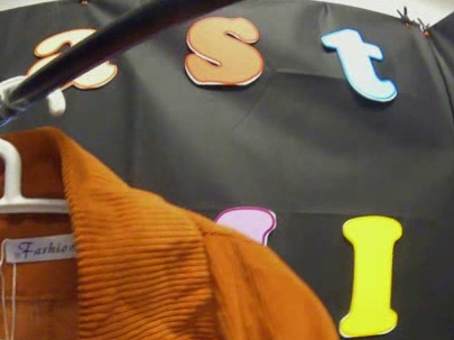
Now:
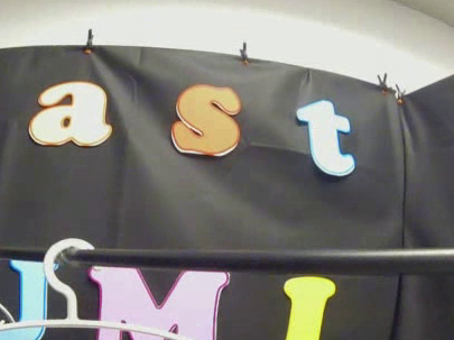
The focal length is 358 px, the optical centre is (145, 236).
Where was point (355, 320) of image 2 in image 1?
[428, 269]
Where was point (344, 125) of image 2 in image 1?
[375, 52]
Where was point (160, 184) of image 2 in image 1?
[179, 120]
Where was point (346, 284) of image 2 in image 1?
[413, 225]
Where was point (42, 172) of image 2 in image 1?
[42, 120]
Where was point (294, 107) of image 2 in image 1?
[317, 35]
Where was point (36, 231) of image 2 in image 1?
hidden
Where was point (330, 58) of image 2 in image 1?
out of view
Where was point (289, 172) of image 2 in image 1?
[326, 99]
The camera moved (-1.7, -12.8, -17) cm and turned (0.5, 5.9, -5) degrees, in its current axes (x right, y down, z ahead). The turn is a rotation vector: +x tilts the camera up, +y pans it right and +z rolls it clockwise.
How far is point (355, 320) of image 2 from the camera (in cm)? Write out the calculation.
Match in image 1: (428, 269)
Lens distortion: too large to triangulate
Depth by eye: about 89.1 cm
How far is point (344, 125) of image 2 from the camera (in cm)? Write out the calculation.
Match in image 1: (375, 52)
Lens distortion: too large to triangulate
Depth by eye: about 98.6 cm
